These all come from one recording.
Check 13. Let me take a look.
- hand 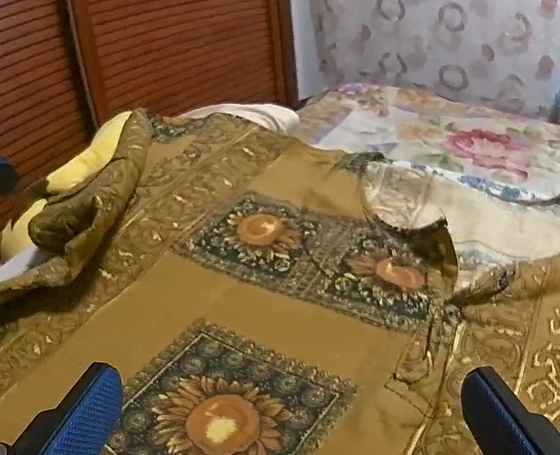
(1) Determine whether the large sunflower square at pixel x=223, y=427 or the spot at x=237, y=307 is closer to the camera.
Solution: That's the large sunflower square at pixel x=223, y=427.
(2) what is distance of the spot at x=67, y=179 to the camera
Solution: Approximately 58.6 cm.
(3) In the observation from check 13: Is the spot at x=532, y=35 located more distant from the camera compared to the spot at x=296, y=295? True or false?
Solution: True
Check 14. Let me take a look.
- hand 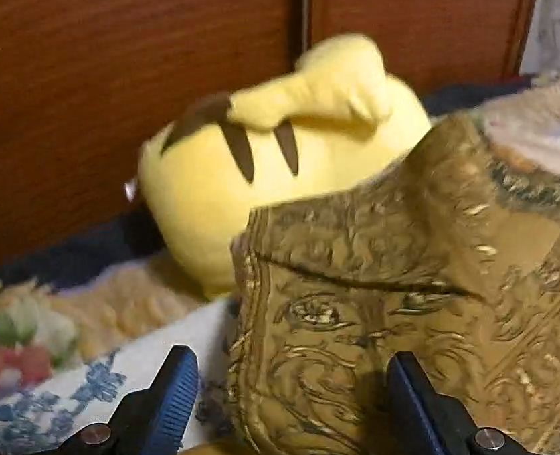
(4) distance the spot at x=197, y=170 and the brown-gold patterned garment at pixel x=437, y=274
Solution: Looks like 32.5 cm.
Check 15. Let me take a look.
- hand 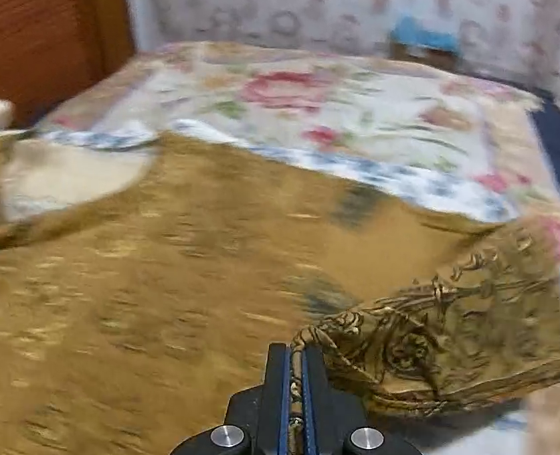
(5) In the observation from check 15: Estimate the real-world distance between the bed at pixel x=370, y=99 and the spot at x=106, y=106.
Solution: My estimate is 72.5 cm.
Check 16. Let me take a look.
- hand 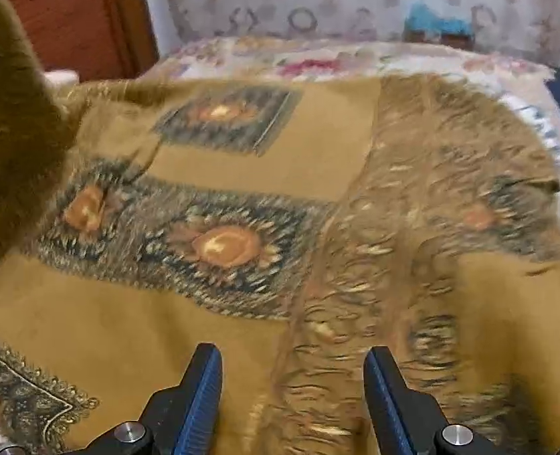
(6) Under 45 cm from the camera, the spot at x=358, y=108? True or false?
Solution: True
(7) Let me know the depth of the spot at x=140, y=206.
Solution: It's about 24.0 cm away.
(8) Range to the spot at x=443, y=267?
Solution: Looks like 16.6 cm.
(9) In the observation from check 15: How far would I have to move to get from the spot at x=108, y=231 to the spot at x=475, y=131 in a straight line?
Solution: 93.7 cm or so.
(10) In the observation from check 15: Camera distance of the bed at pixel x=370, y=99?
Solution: Close to 107.6 cm.
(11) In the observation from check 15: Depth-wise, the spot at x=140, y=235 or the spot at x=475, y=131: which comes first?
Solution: That would be the spot at x=140, y=235.
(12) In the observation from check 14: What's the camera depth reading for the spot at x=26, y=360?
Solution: It's 44.8 cm away.
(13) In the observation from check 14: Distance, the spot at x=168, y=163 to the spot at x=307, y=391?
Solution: Around 36.3 cm.
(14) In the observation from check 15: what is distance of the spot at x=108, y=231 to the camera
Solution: It's roughly 27.1 cm from the lens.
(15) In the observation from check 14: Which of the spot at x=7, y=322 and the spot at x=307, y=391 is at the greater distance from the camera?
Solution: The farther one is the spot at x=7, y=322.
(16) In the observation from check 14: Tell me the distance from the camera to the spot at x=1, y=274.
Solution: The depth is 51.8 cm.
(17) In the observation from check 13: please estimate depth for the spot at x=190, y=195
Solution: About 32.0 cm from the camera.
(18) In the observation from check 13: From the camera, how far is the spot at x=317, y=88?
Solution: 234.5 cm, roughly.
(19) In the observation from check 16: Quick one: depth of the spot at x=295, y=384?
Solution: Approximately 14.1 cm.
